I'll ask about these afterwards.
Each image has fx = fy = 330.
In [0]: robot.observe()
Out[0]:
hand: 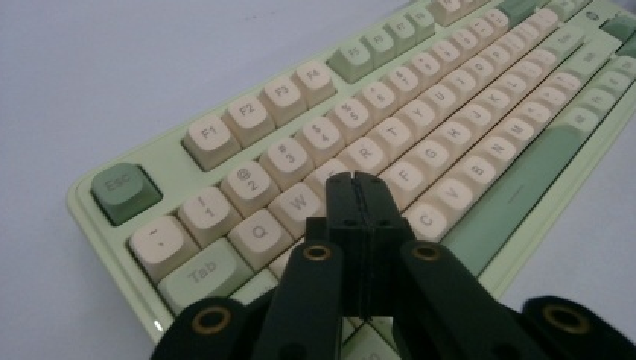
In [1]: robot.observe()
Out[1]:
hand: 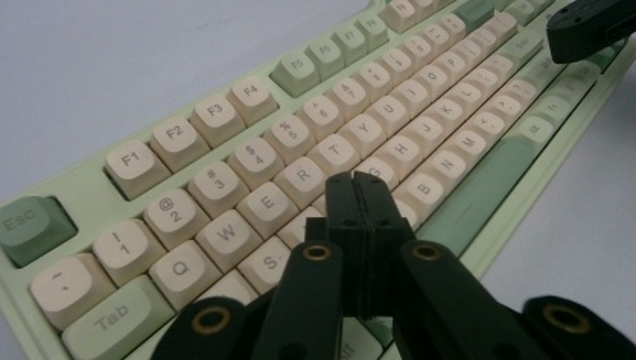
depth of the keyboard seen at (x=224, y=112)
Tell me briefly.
The keyboard seen at (x=224, y=112) is at a depth of 141 millimeters.

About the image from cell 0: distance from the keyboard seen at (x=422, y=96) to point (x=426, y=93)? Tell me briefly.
Measured point to point, the keyboard seen at (x=422, y=96) and point (x=426, y=93) are 3 millimeters apart.

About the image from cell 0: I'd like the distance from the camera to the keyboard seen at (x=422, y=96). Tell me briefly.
In camera coordinates, the keyboard seen at (x=422, y=96) has a depth of 167 millimeters.

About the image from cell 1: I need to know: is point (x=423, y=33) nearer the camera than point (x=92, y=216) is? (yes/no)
No.

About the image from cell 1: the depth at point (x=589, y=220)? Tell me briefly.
Point (x=589, y=220) lies at roughly 171 millimeters from the camera.

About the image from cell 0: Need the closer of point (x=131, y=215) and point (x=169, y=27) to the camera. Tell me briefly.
Looking at point (x=131, y=215) and point (x=169, y=27), the camera sits closer to point (x=131, y=215).

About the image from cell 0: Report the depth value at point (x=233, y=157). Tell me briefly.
Point (x=233, y=157) appears at a camera distance of 140 millimeters.

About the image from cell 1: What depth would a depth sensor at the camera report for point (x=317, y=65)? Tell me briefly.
Relative to the camera, point (x=317, y=65) sits at a depth of 168 millimeters.

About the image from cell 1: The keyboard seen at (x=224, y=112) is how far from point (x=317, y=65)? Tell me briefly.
The actual distance between point (x=317, y=65) and the keyboard seen at (x=224, y=112) is close to 56 millimeters.

